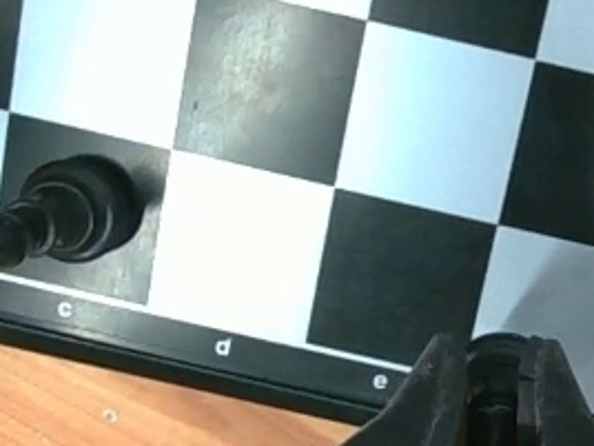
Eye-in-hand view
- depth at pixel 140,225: 0.196 m
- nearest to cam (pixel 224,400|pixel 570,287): Pixel 570,287
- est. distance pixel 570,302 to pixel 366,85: 0.056 m
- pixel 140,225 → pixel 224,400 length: 0.046 m
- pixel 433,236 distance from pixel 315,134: 0.029 m
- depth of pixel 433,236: 0.182 m
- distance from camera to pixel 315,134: 0.184 m
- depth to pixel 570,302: 0.177 m
